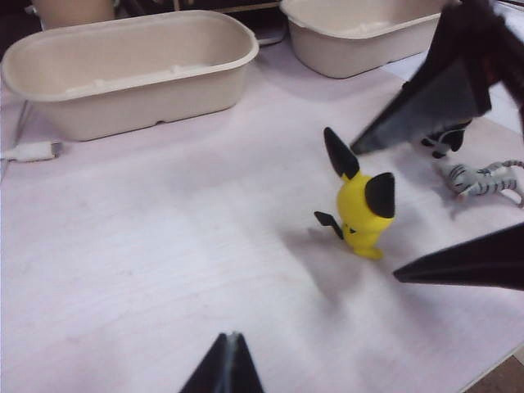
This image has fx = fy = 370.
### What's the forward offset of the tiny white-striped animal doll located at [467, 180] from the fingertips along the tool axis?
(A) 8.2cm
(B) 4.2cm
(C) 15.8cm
C

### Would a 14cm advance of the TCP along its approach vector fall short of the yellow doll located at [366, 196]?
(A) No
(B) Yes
A

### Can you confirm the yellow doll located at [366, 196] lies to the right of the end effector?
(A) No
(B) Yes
B

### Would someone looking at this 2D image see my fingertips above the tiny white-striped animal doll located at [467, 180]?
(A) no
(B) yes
A

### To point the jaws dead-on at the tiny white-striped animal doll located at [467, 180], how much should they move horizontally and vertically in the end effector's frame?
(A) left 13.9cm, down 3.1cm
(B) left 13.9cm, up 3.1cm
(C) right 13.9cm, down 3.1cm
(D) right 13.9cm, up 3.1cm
C

